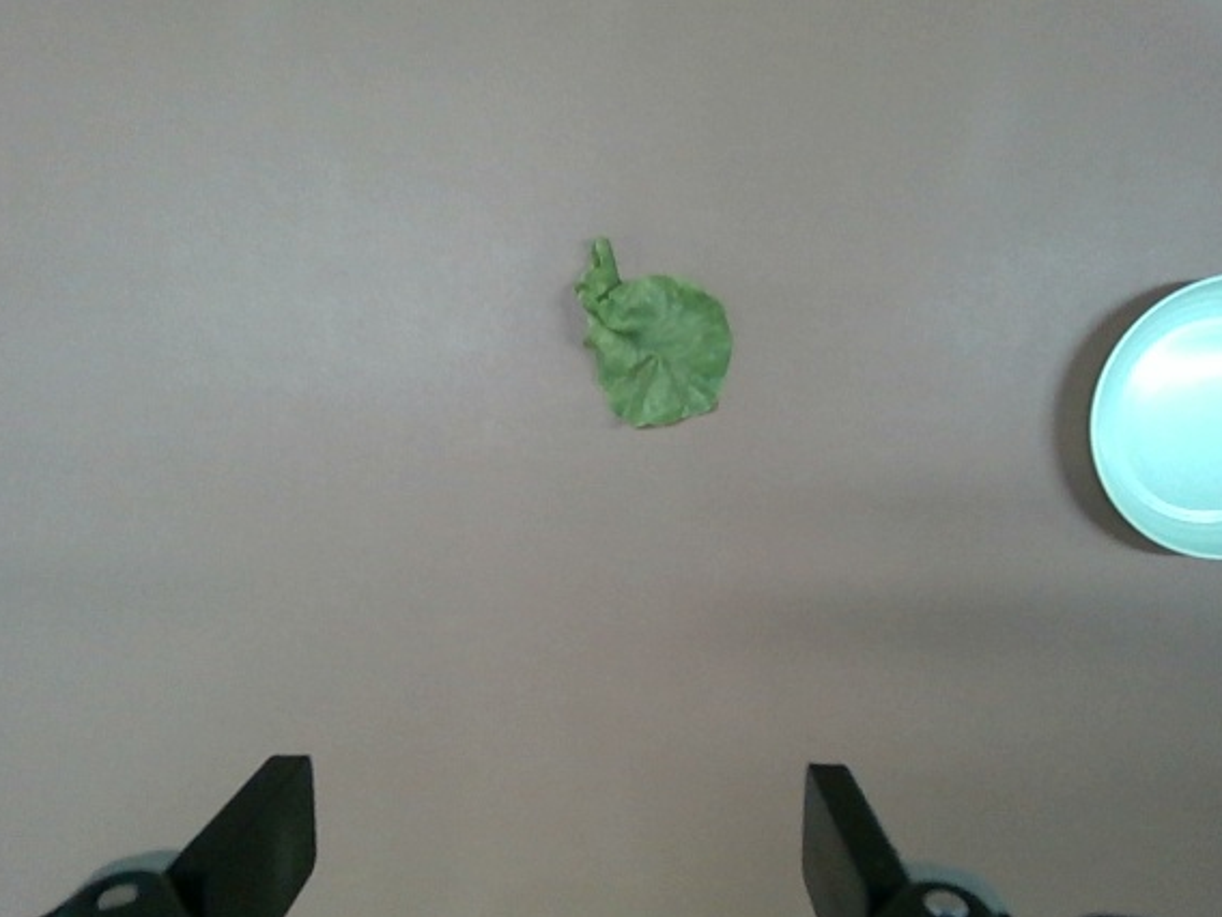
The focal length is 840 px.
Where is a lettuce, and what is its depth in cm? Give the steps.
Location: (655, 345)
Edge pixels: (585, 315), (721, 386)
Span in pixels = √((721 − 585)² + (386 − 315)²) = 153 px
True span ≈ 11.0 cm
Depth = focal length × true span ÷ span in pixels = 840 × 11.0 ÷ 153 = 60.4 cm
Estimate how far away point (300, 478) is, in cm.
63.4
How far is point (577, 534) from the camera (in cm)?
63.1
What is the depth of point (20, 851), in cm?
68.4
